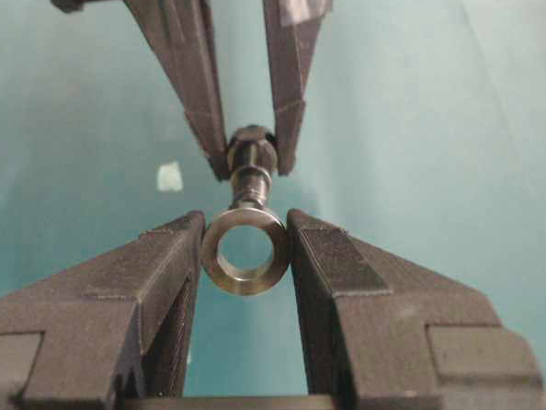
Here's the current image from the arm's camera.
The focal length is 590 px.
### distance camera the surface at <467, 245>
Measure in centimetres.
It's roughly 27.5 centimeters from the lens.

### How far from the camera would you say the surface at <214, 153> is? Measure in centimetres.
Depth: 18.7 centimeters.

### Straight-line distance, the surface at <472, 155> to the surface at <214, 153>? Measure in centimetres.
I'd say 16.4 centimeters.

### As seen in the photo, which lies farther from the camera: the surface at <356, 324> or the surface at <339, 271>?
The surface at <339, 271> is farther.

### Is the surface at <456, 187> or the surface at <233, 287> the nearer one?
Should be the surface at <233, 287>.

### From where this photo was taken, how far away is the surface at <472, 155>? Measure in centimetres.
Depth: 29.9 centimeters.

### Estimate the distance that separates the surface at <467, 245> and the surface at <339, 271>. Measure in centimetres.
Roughly 18.3 centimeters in a straight line.

